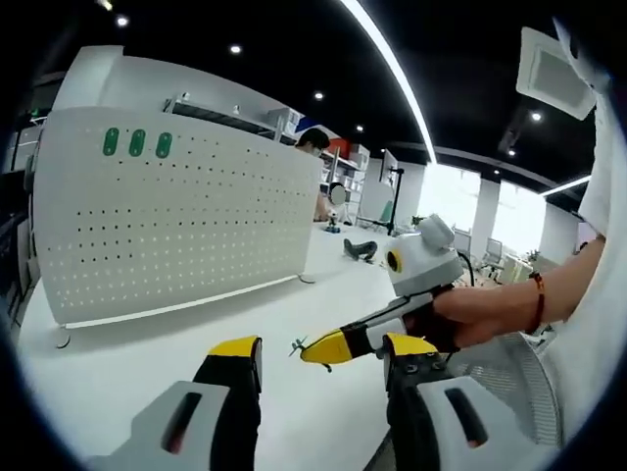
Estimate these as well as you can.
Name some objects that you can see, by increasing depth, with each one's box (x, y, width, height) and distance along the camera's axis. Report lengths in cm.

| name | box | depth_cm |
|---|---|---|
| small dark green object | [156, 132, 16, 26] | 24.7 |
| black curved object | [344, 238, 34, 24] | 100.2 |
| metal shelf | [171, 101, 104, 38] | 151.8 |
| white storage box | [266, 108, 34, 29] | 269.3 |
| gray mesh chair | [454, 229, 17, 28] | 318.7 |
| gray mesh chair | [482, 238, 22, 41] | 326.9 |

